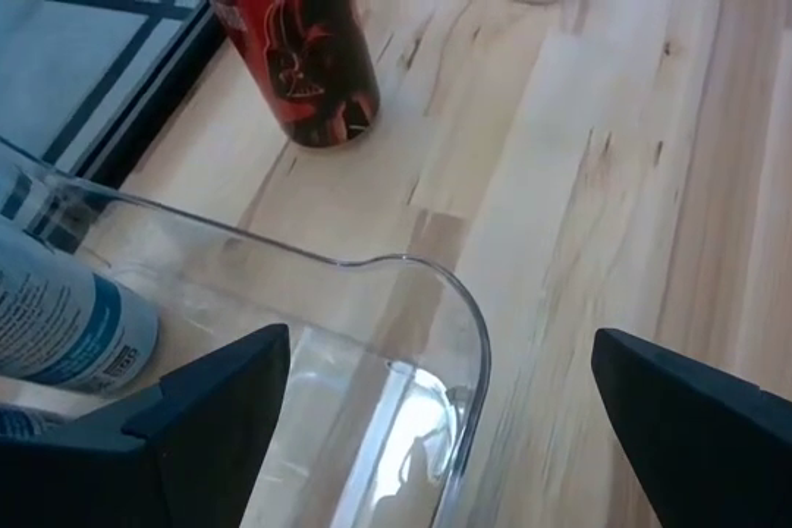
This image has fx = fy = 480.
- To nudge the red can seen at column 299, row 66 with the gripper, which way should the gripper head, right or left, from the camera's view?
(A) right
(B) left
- B
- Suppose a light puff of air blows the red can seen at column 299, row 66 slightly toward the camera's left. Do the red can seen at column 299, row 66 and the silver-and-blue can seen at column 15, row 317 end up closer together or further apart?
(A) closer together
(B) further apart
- A
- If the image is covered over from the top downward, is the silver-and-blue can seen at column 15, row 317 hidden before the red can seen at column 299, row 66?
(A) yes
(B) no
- B
